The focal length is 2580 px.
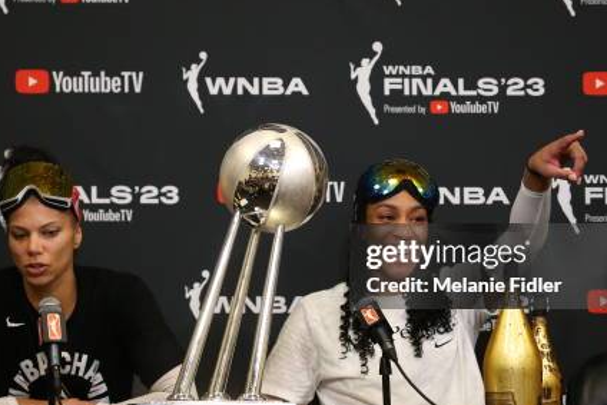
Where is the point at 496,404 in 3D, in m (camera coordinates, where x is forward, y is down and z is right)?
(4.62, 0.36, 0.34)

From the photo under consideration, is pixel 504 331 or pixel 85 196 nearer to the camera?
pixel 504 331

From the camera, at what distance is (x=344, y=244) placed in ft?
25.0

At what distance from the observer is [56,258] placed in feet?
20.5

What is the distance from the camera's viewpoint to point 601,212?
7.59 m

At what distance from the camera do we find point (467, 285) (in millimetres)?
7221

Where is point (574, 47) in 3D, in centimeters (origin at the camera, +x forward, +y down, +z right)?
(763, -46, 80)

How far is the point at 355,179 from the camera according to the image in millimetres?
7569

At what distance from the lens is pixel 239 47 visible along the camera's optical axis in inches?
301

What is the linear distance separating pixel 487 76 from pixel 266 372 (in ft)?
5.07

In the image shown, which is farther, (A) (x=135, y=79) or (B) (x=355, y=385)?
(A) (x=135, y=79)

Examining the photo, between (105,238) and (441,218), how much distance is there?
989 mm

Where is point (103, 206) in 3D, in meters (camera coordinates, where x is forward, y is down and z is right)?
(7.59, 0.01, -0.59)

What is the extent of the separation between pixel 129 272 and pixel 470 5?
1.33 meters

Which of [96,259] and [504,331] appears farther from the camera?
[96,259]

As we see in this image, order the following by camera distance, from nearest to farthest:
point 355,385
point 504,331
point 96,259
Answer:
point 504,331, point 355,385, point 96,259

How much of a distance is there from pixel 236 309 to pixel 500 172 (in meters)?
3.59

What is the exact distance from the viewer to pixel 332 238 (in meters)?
7.62

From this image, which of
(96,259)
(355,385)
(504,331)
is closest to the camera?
(504,331)

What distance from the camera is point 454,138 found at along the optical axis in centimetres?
760

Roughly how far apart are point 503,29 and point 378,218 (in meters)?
1.56

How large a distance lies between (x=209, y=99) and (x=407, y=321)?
1.43m

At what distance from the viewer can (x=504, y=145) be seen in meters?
7.59
